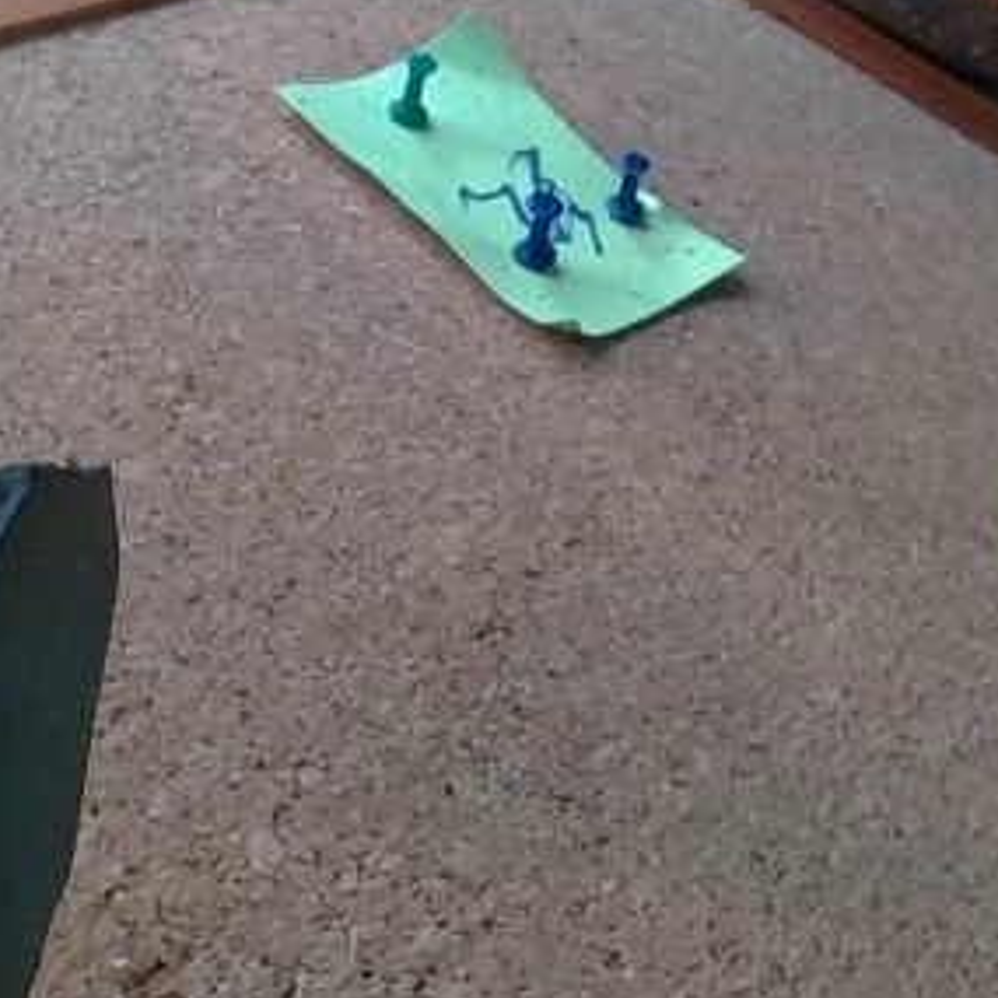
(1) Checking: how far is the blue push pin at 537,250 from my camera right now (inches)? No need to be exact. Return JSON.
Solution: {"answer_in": 9}
